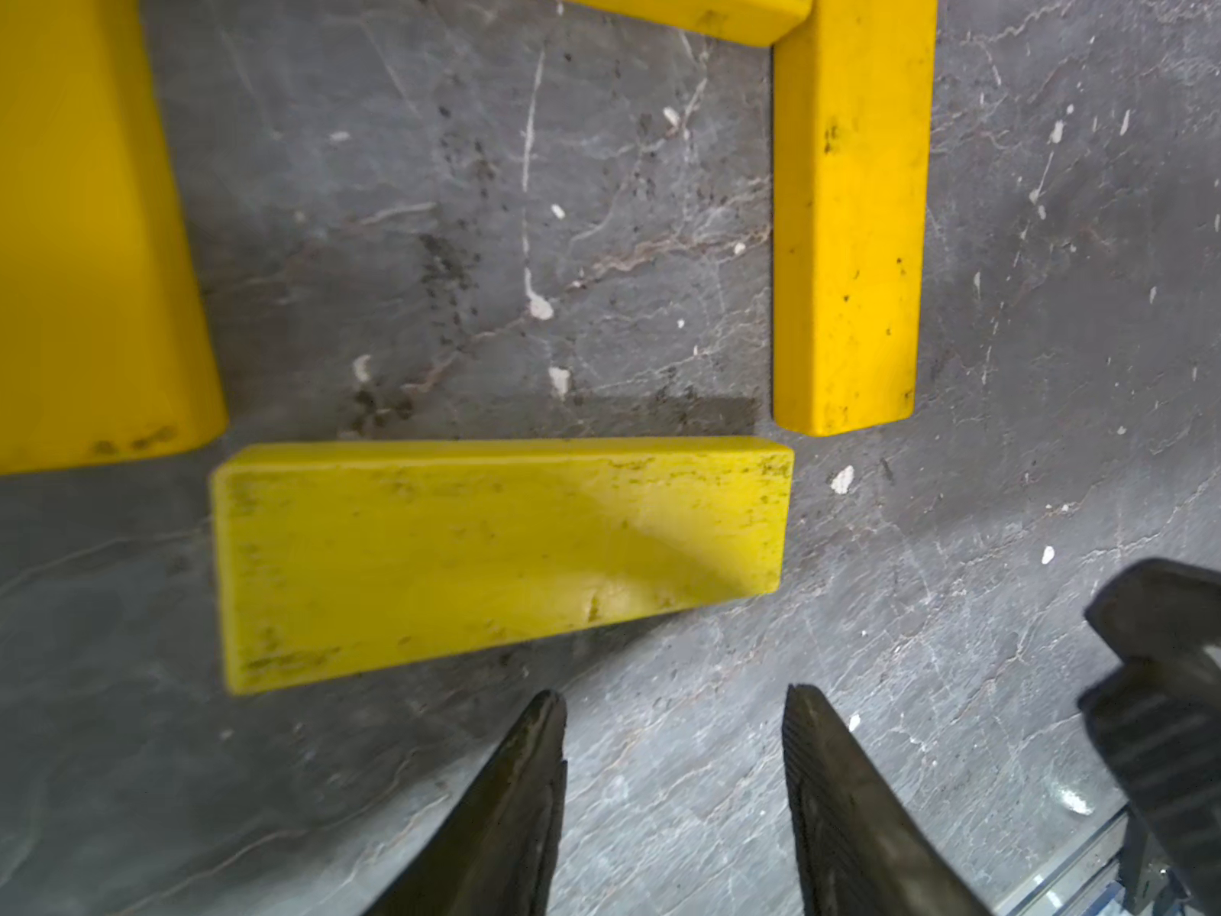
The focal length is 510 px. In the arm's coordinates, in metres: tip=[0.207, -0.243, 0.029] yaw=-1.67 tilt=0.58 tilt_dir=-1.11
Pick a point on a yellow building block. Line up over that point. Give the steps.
Yellow building block: pixel (79, 360)
Where the gripper would land: (636, 675)
Error right in the picture ≈ -0.069 m
Error up in the picture ≈ 0.065 m
Picture right, in the arm's axes = (cos(yaw), sin(yaw)) = (cos(-1.67), sin(-1.67)) = (-0.099, -0.995)
Picture up, in the arm's axes = (-sin(yaw), cos(yaw)) = (0.995, -0.099)
Move = error right × picture right + error up × picture up = -0.069 × (-0.099, -0.995) + 0.065 × (0.995, -0.099) = (0.072, 0.062) m
Target = tip + move = (0.207, -0.243) + (0.072, 0.062) = (0.279, -0.181) m
Length of the move = √(0.072² + 0.062²) = 0.095 m
Lined up before moving (within 0.02 m)? 0.095 ≥ 0.02, so no
